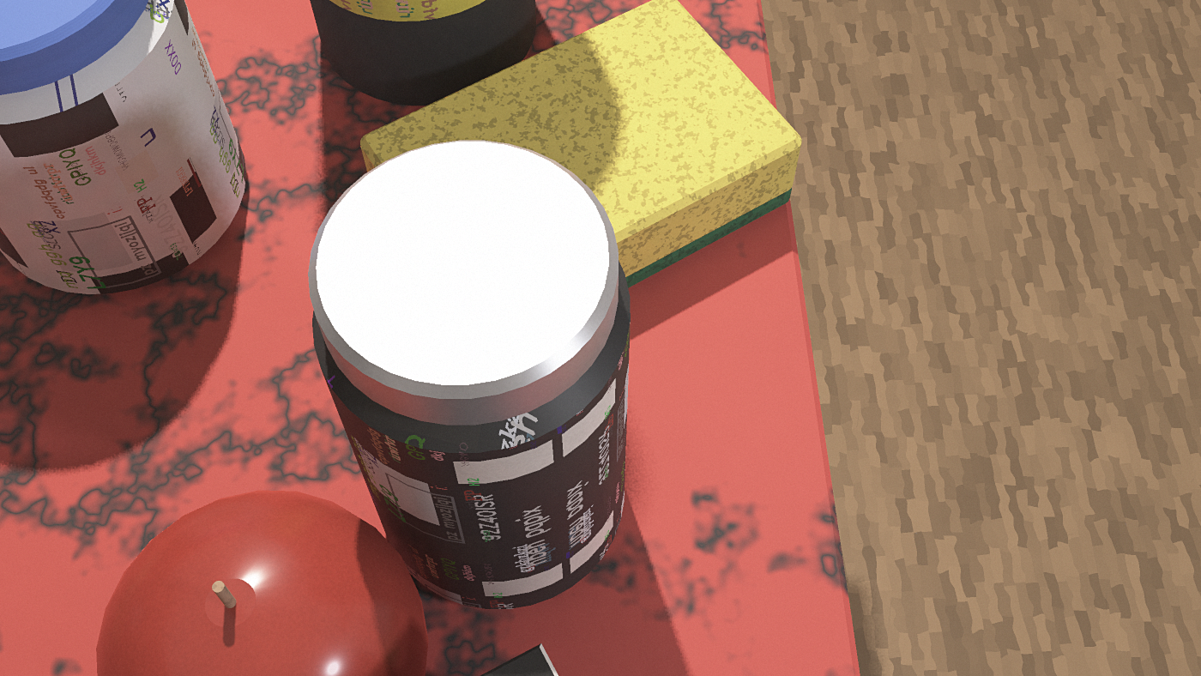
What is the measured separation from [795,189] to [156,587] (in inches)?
47.80

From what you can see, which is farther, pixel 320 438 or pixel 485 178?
pixel 320 438

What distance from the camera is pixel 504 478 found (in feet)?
0.88

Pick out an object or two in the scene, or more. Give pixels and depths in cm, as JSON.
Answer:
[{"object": "jar", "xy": [479, 365], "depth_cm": 24.4}]

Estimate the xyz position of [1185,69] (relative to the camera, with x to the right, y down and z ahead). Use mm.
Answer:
(690, -316, 1519)

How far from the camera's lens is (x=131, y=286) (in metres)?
0.39

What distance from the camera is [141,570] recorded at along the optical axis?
287mm

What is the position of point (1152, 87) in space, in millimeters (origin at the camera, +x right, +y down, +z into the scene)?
(646, -294, 1506)

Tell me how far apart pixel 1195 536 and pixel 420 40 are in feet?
3.50

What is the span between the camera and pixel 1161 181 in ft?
4.71

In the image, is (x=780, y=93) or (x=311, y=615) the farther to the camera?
(x=780, y=93)

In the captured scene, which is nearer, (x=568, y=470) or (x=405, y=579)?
(x=568, y=470)

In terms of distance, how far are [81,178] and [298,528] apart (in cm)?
12.4

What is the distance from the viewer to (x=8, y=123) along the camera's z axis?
0.32 meters

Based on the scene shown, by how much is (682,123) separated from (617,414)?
0.13 meters

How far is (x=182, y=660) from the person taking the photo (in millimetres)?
271

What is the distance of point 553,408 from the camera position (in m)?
0.26

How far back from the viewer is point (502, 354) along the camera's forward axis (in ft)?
0.80
